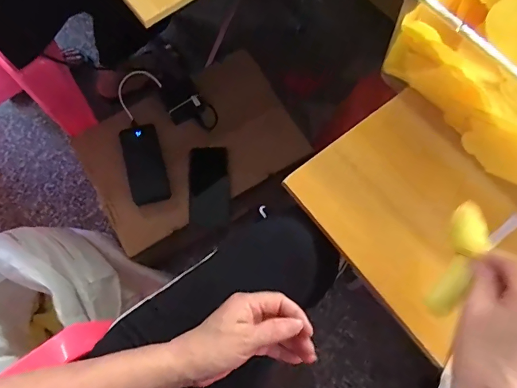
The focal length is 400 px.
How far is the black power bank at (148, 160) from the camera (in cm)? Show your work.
Edges: (136, 125), (153, 202)
Real size across the line of sight ~ 15.7 cm
Size in pixels = sqrt((153 - 136)**2 + (202 - 125)**2) = 79 px
Depth = focal length * real size / size in pixels = 400 * 15.7 / 79 = 79.5 cm
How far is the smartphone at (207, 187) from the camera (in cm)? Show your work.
Edges: (209, 147), (209, 228)
Real size across the line of sight ~ 16.2 cm
Size in pixels = 228 - 147 = 81 px
Depth = focal length * real size / size in pixels = 400 * 16.2 / 81 = 80.0 cm
